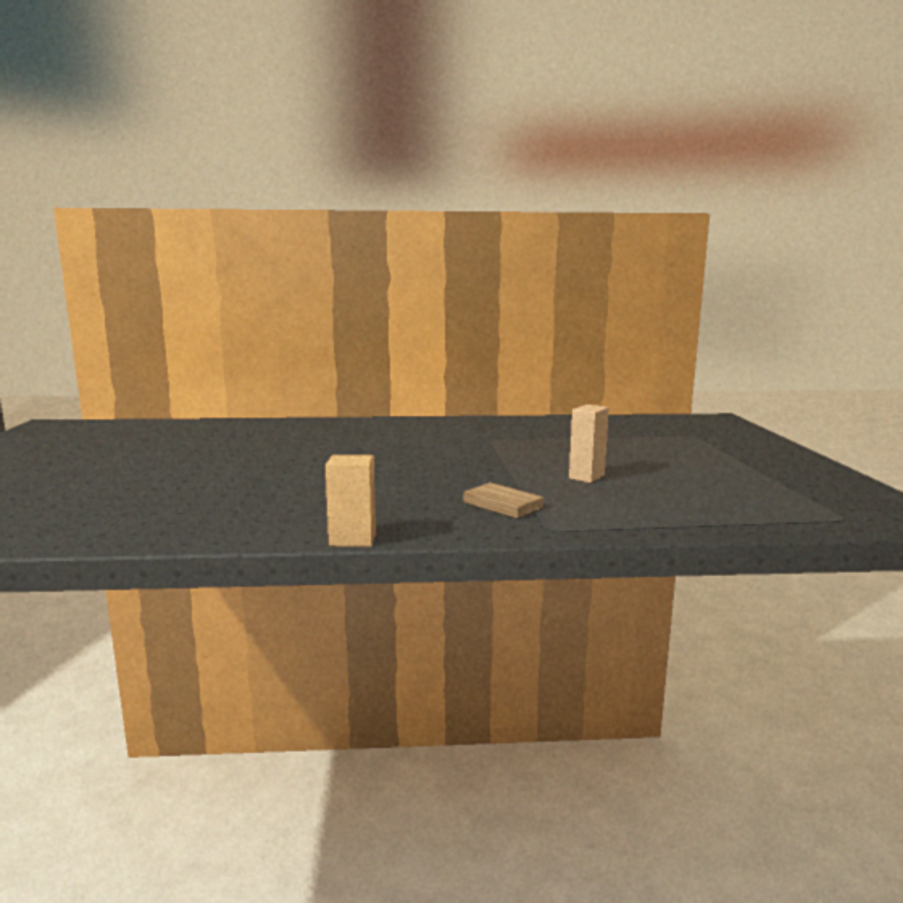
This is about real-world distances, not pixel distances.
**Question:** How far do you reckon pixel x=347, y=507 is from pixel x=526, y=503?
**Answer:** approx. 7in

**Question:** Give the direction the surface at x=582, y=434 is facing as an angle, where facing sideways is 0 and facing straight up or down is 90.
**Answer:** approx. 0 degrees

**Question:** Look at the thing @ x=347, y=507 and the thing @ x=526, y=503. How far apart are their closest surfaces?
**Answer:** approx. 4in

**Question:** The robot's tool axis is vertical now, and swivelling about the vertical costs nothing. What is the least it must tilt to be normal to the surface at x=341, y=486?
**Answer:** approx. 90 degrees

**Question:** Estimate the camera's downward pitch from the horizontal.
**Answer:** approx. 15 degrees

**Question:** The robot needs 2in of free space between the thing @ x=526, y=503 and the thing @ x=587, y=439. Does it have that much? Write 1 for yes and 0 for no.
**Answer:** 1

